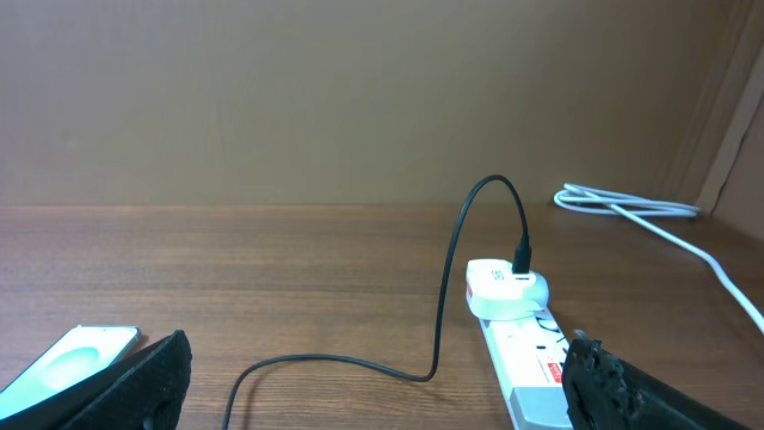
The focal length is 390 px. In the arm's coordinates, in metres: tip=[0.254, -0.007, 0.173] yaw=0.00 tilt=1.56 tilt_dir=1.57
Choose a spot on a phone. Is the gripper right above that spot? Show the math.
Phone: at (91, 346)
Spot straight below the gripper: below the picture
Gap right in the picture ≈ -0.256 m
Gap up in the picture ≈ 0.184 m
Picture right, in the arm's axes = (cos(yaw), sin(yaw)) = (cos(0.00), sin(0.00)) = (1.000, 0.000)
Picture up, in the arm's axes = (-sin(yaw), cos(yaw)) = (0.000, 1.000)
Move = gap right * picture right + gap up * picture up = -0.256 * (1.000, 0.000) + 0.184 * (0.000, 1.000) = (-0.256, 0.184) m
New position = tip + move = (0.254, -0.007) + (-0.256, 0.184) = (-0.002, 0.177) m
Length of the move = sqrt((-0.256)^2 + 0.184^2) = 0.315 m
Lined up (within 0.02 m)? 0.315 >= 0.02, so no
